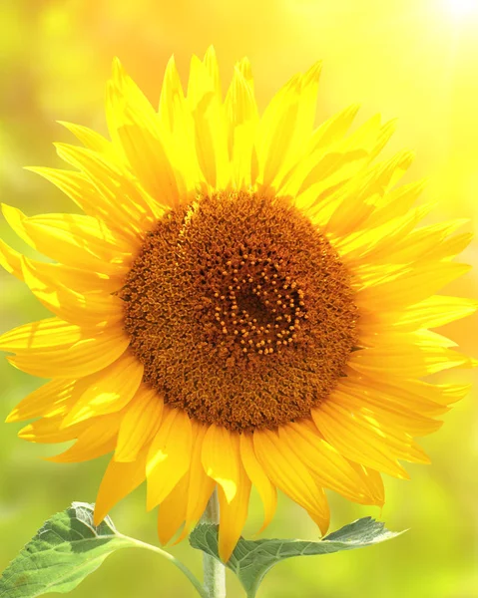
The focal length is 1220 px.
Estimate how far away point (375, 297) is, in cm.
59.2
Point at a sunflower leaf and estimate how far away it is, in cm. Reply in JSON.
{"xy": [277, 549], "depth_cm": 55.0}
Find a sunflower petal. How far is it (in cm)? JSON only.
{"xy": [233, 509], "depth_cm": 54.2}
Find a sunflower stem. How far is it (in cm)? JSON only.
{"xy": [211, 562], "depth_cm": 59.0}
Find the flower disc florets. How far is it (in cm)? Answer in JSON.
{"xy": [239, 312], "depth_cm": 56.7}
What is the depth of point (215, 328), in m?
0.56
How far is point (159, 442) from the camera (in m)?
0.55
